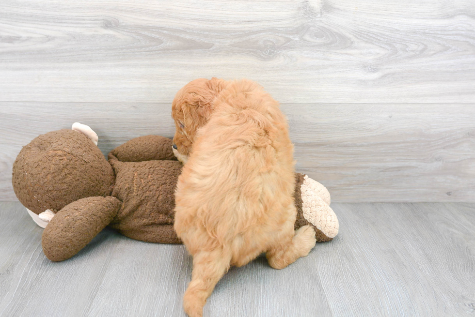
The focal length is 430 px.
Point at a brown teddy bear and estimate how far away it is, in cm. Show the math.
Location: (118, 190)
Opposite edges: (12, 180), (334, 214)
Size in pixels = √((334 − 12)² + (214 − 180)²) = 324 px
True size ≈ 45.0 cm
Depth = focal length × true size ÷ size in pixels = 430 × 45.0 ÷ 324 = 59.7 cm
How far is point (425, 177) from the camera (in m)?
0.729
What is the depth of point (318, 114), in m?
0.678
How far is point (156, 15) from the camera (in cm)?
62.5
